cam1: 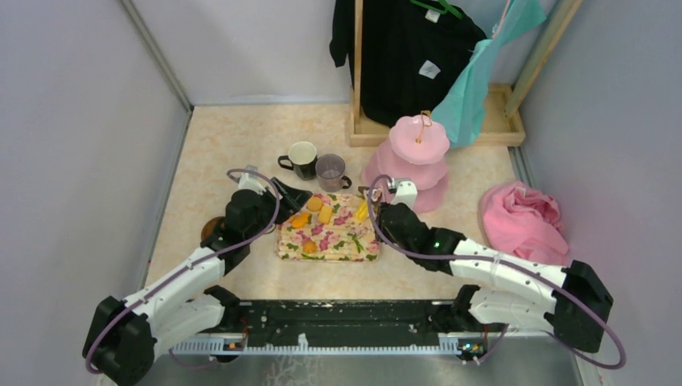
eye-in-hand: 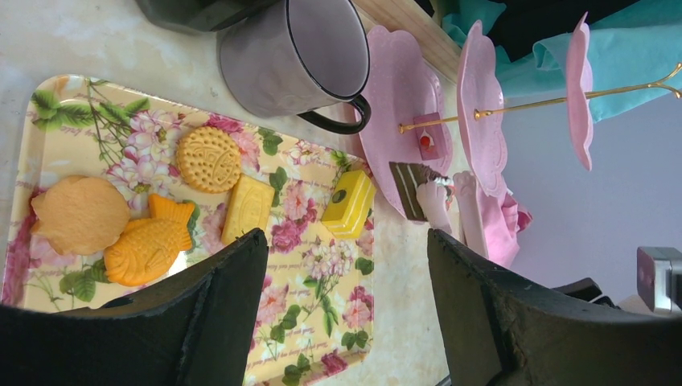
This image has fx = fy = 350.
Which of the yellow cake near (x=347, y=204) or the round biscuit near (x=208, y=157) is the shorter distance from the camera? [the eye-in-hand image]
round biscuit
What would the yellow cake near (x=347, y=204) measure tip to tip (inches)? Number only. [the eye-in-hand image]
2.9
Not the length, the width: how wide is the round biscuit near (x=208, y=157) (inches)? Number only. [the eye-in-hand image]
1.8
